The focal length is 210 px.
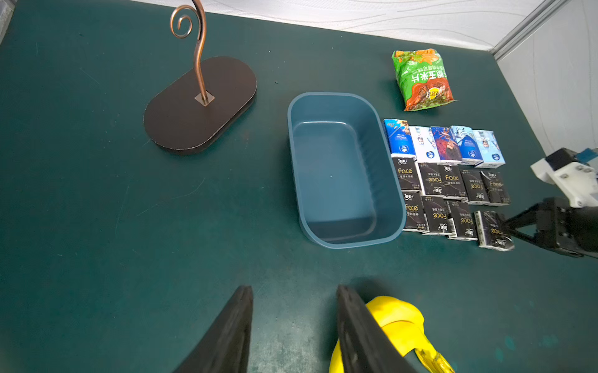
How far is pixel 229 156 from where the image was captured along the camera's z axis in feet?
1.17

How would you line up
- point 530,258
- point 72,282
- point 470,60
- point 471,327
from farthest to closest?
point 470,60 → point 530,258 → point 471,327 → point 72,282

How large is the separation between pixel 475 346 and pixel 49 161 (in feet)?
2.26

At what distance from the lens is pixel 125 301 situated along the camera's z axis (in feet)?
0.87

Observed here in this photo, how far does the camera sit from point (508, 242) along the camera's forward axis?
369mm

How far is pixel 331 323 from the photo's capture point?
298 mm

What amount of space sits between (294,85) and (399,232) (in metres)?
0.33

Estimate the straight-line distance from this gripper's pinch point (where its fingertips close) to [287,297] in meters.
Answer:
0.23

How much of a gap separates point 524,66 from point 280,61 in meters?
0.65

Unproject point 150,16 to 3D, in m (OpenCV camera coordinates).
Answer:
(-0.298, -0.317, 0.429)

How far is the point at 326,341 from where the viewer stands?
0.29 metres

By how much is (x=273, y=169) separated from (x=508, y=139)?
56.1 cm

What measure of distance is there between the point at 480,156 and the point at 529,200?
15.0cm

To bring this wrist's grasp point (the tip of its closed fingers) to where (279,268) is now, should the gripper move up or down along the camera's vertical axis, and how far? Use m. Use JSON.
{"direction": "down", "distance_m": 0.071}

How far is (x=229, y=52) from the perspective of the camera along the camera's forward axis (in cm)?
43.4

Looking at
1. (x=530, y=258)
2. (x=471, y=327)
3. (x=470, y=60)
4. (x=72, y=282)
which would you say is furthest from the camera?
(x=470, y=60)

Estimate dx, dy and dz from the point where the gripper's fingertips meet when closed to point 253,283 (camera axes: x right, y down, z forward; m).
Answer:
(-0.060, 0.086, 0.202)

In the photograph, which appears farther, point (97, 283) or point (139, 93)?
point (139, 93)

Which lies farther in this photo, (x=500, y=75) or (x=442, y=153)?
(x=500, y=75)

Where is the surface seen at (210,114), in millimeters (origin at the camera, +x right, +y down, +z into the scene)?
(-147, -107, 357)

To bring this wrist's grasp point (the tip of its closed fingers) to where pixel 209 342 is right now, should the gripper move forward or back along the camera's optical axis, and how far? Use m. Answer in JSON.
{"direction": "back", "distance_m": 0.032}

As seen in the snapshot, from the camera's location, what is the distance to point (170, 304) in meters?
0.27

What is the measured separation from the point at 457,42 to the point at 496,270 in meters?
0.56

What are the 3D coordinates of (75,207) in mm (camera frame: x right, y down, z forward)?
(-308, 34, 291)

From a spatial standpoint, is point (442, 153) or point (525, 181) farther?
point (525, 181)

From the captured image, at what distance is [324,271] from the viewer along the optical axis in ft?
1.05

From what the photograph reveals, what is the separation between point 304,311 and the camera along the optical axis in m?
0.30
